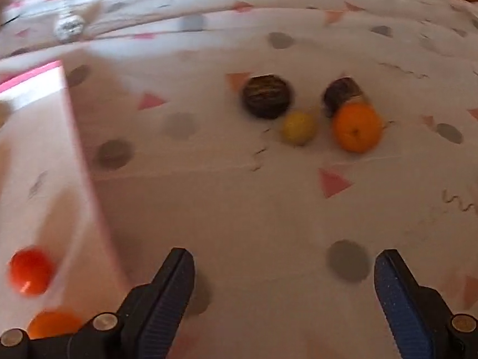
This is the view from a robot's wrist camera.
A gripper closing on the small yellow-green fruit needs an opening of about 2.9 cm.
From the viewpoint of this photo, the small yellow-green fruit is 26.4 cm away.
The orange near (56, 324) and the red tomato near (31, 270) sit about 4.6 cm from each other.
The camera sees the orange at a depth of 12.4 cm.
